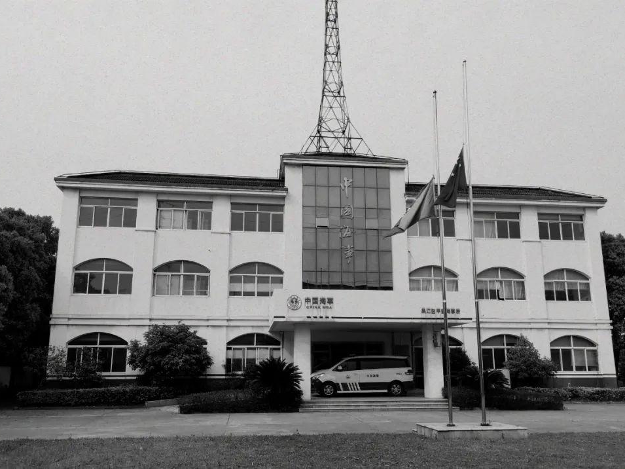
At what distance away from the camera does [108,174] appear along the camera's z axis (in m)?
26.3

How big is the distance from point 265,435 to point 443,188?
7.00 meters

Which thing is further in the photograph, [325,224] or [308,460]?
[325,224]

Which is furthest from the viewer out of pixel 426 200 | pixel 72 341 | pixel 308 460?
pixel 72 341

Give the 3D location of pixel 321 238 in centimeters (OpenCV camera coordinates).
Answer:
(39, 15, 2577)

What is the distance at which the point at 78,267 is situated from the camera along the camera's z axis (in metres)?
24.6

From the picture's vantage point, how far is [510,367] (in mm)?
24590

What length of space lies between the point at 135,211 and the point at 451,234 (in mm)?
13874

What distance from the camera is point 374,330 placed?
2445 cm

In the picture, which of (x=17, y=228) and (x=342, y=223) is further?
(x=342, y=223)

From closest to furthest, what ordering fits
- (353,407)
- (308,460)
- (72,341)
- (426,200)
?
1. (308,460)
2. (426,200)
3. (353,407)
4. (72,341)

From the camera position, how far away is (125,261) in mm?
24801

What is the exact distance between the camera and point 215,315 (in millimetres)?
24815

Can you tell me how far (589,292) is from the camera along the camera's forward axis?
27.1m

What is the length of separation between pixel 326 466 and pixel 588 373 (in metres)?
20.8

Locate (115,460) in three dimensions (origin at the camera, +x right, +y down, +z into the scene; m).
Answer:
(-3.11, 3.56, 9.53)

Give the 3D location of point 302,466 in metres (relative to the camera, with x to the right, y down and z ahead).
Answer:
(-0.16, 3.48, 9.09)

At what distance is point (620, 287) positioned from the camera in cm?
2807

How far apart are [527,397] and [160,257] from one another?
15.0 m

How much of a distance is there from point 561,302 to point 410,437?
1738 centimetres

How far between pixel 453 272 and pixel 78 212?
1622 cm

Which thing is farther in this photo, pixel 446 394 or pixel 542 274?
pixel 542 274

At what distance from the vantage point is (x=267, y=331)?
25.1 metres
